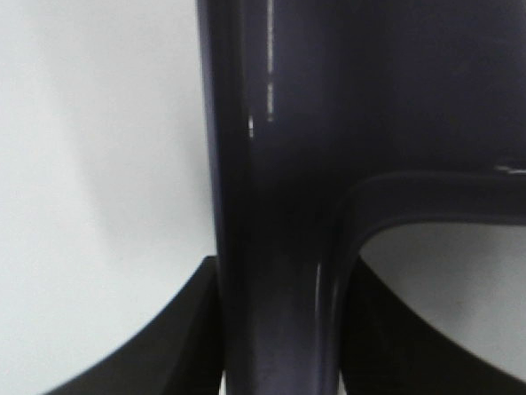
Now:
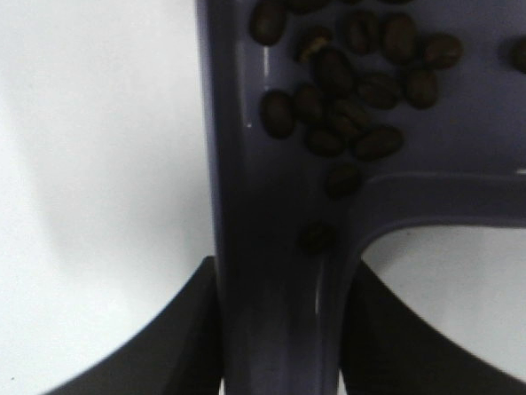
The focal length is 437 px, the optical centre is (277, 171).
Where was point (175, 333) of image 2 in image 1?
on the gripper
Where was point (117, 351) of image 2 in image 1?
on the gripper
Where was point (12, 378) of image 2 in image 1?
hidden
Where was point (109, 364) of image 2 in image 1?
on the gripper
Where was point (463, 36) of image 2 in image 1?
out of view
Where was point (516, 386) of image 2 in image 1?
on the gripper
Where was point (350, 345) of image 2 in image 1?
on the gripper
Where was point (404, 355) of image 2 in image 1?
on the gripper
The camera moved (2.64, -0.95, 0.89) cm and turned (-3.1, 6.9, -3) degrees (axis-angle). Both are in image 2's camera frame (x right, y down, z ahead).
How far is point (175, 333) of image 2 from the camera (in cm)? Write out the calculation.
In image 1: it moves with the camera, so can't triangulate
Estimated depth ≈ 7.9 cm
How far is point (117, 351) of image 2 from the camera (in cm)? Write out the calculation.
In image 1: it moves with the camera, so can't triangulate
Estimated depth ≈ 7.3 cm
